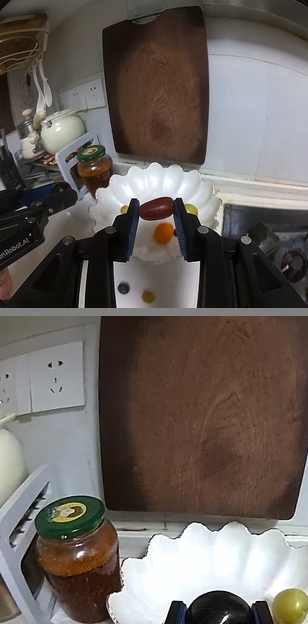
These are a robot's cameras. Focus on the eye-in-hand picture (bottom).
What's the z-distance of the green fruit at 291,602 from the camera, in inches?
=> 10.7 inches.
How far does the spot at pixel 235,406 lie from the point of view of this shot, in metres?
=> 0.327 metres.
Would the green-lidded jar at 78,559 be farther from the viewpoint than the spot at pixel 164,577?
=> No.
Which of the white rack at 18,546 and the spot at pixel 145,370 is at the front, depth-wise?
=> The white rack at 18,546.
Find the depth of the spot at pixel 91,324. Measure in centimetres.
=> 34.1 centimetres.
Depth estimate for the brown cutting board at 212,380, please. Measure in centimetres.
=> 32.0 centimetres.
